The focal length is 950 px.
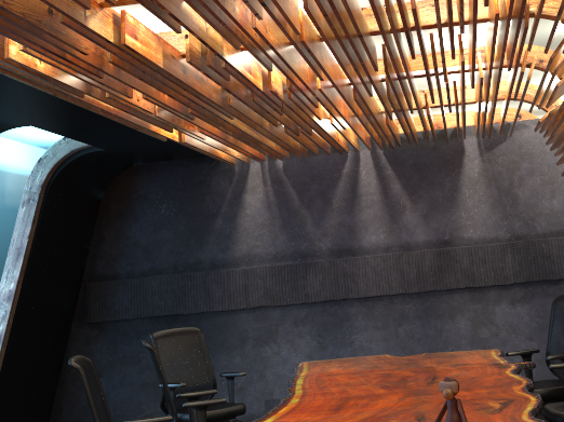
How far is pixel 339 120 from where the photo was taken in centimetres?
888

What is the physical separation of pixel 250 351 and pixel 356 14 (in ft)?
21.6

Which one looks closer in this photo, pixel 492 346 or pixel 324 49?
pixel 324 49

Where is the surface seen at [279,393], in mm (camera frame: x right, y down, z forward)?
(-13, 1973, 11258)

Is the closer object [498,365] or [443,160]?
[498,365]

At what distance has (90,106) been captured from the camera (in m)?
7.29

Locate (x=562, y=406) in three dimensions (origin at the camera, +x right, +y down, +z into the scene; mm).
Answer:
(1860, 1270, 6591)

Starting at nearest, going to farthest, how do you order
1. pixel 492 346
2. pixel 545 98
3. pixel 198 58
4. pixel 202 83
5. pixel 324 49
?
pixel 198 58, pixel 324 49, pixel 202 83, pixel 545 98, pixel 492 346

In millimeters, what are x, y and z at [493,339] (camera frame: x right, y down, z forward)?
(2328, 1388, 10846)

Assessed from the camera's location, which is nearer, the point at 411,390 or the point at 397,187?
the point at 411,390

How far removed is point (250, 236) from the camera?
11.4m

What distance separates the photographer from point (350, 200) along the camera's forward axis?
36.8 ft

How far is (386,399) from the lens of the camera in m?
5.85

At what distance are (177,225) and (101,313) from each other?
132 cm

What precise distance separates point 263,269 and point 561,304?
4152mm

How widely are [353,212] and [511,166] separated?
189 cm

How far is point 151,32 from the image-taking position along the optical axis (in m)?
5.90

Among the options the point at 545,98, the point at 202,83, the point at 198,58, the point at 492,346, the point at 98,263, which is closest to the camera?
the point at 198,58

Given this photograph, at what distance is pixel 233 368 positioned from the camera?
37.3 feet

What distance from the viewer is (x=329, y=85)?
7727mm

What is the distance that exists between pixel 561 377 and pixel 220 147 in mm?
4079

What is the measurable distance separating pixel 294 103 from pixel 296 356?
14.1 ft

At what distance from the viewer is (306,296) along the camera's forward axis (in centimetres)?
1124
